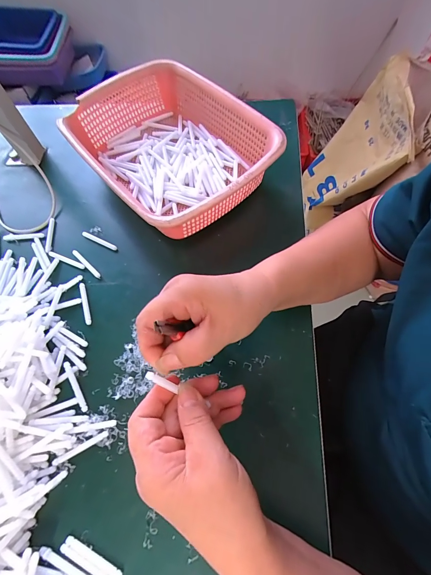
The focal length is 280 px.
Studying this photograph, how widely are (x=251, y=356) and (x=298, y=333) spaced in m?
0.062

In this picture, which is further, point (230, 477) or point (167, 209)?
point (167, 209)

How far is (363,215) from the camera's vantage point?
342 millimetres

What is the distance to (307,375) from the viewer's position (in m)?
0.310

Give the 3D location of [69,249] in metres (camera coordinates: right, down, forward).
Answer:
(-0.205, -0.054, 0.397)

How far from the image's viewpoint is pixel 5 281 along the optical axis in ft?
1.227

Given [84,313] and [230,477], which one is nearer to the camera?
[230,477]

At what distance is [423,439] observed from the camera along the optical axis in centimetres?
22.2

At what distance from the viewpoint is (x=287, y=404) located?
11.83 inches

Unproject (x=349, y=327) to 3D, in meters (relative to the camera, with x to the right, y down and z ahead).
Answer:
(0.218, 0.065, 0.460)

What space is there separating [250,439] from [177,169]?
374 millimetres

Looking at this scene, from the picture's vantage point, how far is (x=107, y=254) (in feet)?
1.287

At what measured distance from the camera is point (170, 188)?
41.3cm

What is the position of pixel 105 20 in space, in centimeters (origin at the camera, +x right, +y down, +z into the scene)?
(-40.6, -98.6, 104.5)

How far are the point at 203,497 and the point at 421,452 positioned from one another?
0.180 metres

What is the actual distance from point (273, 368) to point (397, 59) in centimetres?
107.3

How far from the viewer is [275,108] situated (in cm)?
47.9

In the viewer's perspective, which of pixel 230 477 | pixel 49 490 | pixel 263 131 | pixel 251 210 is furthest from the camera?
pixel 251 210

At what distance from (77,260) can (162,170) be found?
0.179 m

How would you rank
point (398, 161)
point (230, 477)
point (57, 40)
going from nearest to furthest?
point (230, 477), point (398, 161), point (57, 40)

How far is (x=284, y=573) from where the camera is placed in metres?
0.175

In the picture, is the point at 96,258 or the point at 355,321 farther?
the point at 355,321

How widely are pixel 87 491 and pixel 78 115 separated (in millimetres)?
483
